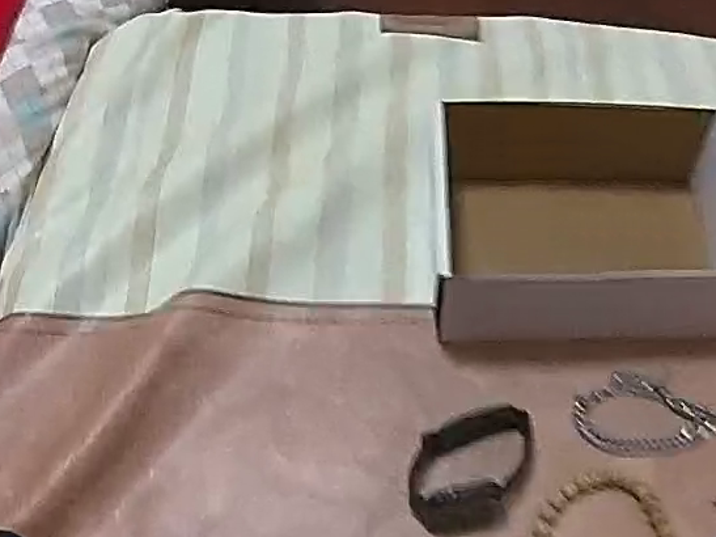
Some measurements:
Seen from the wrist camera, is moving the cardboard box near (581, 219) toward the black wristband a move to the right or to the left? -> left
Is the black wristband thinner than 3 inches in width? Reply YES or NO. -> YES
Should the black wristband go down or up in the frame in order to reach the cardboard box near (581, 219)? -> up
